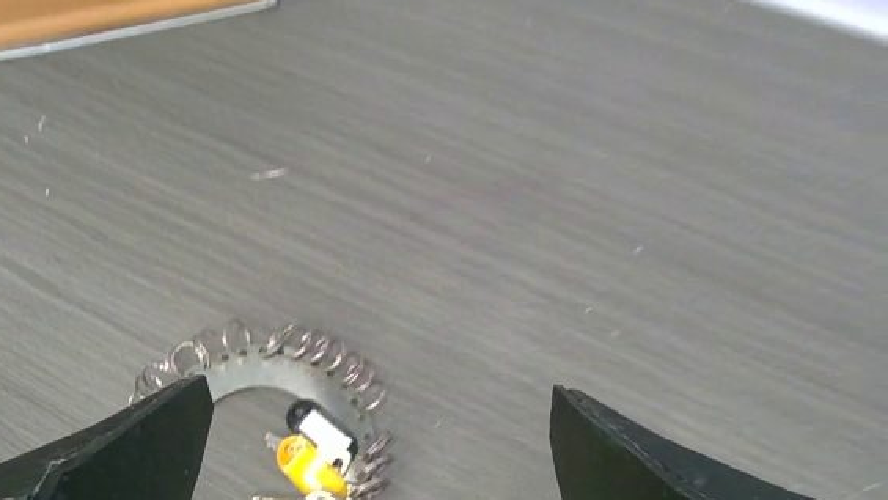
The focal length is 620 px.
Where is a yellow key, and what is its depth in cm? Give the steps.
Location: (310, 472)
Edge pixels: (281, 441), (334, 495)
Size in pixels = sqrt((334 - 281)^2 + (495 - 441)^2) = 76 px
Physical size: about 4.3 cm
Depth = focal length * physical size / size in pixels = 620 * 4.3 / 76 = 35.1 cm
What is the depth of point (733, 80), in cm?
45.3
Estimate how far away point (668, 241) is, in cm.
39.7
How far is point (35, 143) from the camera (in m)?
0.451
